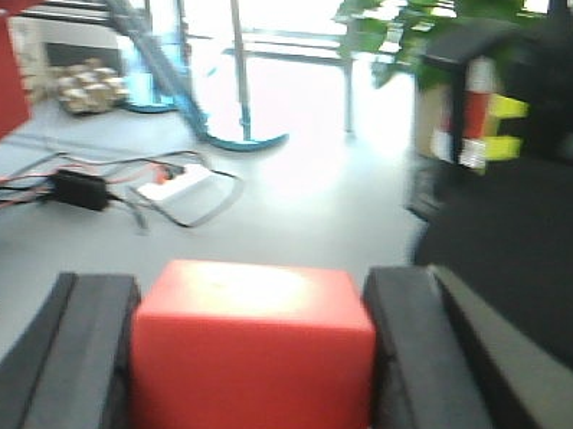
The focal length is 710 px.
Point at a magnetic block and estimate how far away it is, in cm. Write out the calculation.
Pixel: (254, 354)
Opposite edges: (132, 375), (370, 380)
Apparent size = √((370 − 132)² + (380 − 375)²) = 238 px
Physical size ≈ 3.1 cm
Distance = focal length × physical size / apparent size = 710 × 3.1 / 238 = 9.2 cm
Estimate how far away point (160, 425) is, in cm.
9.5
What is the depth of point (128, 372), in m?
0.093
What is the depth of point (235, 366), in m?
0.093
